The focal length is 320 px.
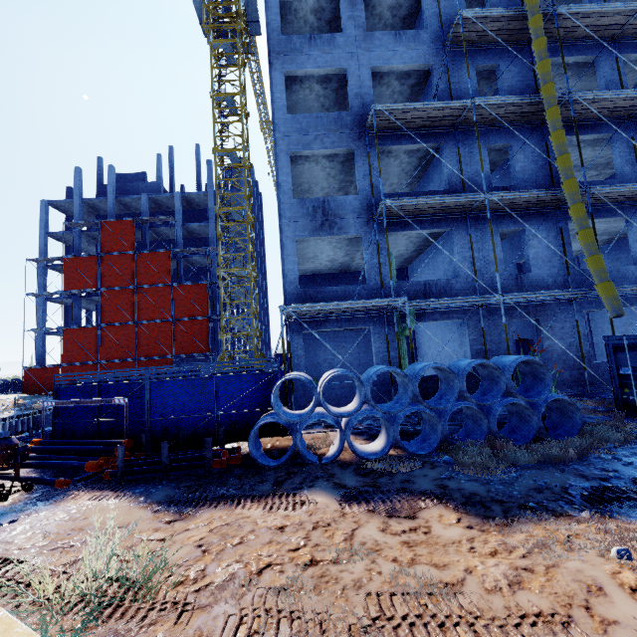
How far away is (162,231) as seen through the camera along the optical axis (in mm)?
39781

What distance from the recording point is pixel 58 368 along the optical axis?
34188mm

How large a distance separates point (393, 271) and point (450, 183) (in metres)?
4.78

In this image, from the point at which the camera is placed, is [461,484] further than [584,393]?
No

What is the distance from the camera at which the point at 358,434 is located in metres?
10.1

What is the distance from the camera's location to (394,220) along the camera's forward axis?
13.6 meters

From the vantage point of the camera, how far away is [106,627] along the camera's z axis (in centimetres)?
360

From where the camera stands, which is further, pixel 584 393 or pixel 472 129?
pixel 472 129

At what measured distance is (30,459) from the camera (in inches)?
374

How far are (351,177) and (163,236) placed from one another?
1280 inches

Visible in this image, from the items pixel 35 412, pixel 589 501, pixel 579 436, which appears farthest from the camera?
pixel 35 412

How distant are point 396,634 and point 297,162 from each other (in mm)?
16723

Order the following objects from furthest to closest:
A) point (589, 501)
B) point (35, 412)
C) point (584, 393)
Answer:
point (35, 412) > point (584, 393) > point (589, 501)

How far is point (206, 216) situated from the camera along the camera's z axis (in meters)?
42.9

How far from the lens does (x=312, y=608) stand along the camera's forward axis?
11.6 feet

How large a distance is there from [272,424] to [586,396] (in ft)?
40.4

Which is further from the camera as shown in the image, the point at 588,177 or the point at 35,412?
the point at 35,412

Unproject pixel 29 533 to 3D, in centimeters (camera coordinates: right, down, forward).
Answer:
(-504, 376, 555)

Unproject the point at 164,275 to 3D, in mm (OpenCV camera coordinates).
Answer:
(-17215, -4847, 35656)

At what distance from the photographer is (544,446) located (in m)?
7.34

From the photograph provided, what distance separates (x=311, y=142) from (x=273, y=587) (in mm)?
15173

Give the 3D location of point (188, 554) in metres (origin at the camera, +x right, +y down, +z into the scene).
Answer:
(-1.91, 3.48, 4.68)

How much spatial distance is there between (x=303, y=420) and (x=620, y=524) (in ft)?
19.8
